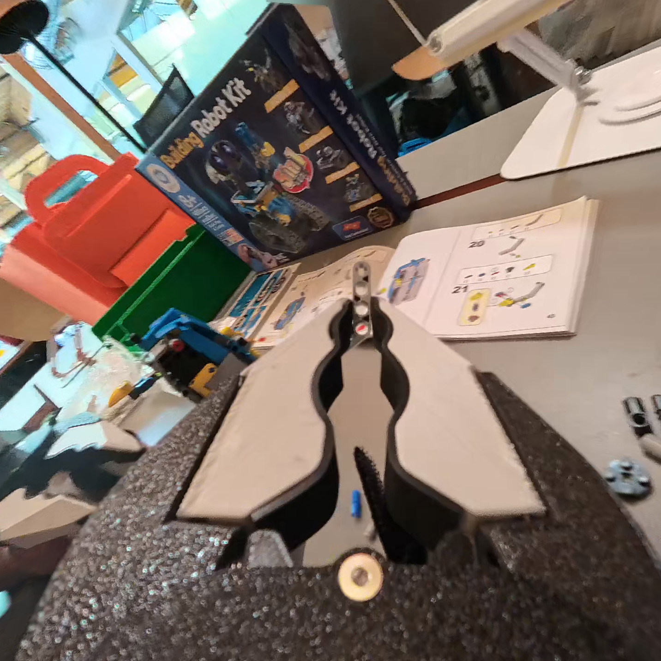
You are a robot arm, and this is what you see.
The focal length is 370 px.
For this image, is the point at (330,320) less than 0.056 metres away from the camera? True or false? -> False
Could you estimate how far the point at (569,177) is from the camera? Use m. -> 0.294
